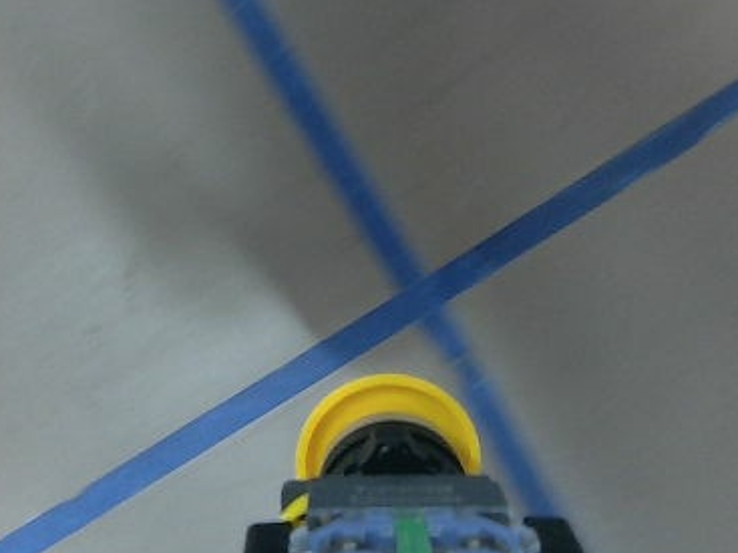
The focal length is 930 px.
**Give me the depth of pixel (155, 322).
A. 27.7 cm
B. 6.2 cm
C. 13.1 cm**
A

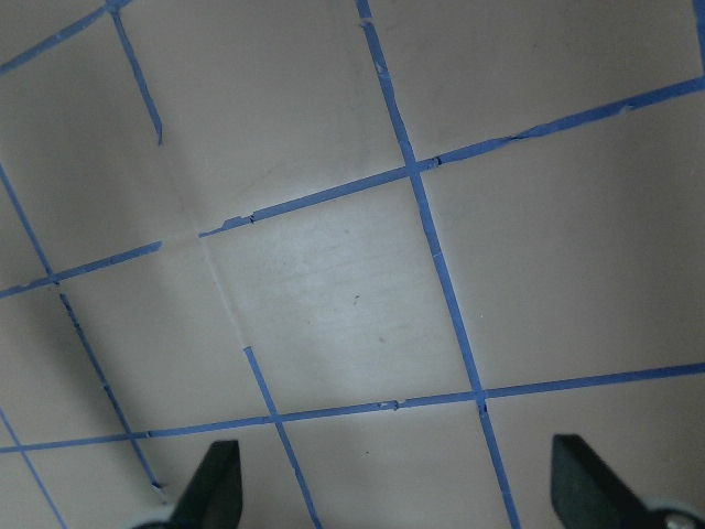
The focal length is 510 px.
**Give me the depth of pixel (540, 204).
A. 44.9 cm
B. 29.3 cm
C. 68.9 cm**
A

